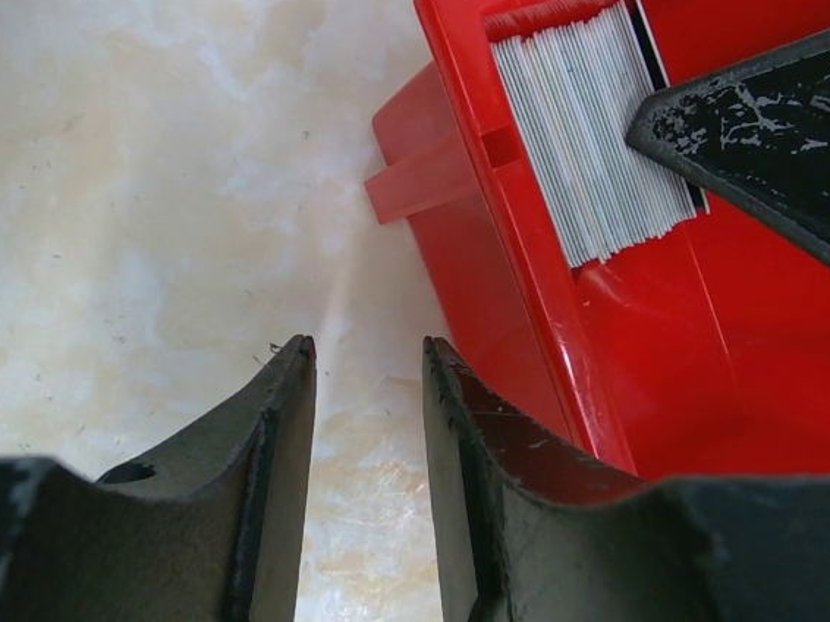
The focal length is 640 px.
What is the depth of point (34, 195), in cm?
17.1
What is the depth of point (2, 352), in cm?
16.7
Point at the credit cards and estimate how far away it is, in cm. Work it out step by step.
Pixel: (593, 125)
Edges: (564, 25), (637, 241)
Apparent span = √((637 - 564)² + (241 - 25)²) = 228 px
Actual span ≈ 5.2 cm
Depth = focal length · actual span / apparent span = 640 · 5.2 / 228 = 14.6 cm
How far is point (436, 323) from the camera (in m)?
0.202
